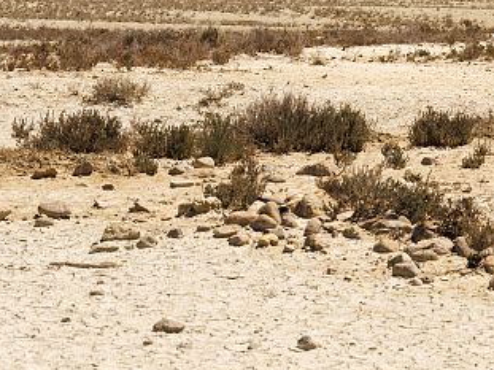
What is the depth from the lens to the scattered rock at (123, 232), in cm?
953.5
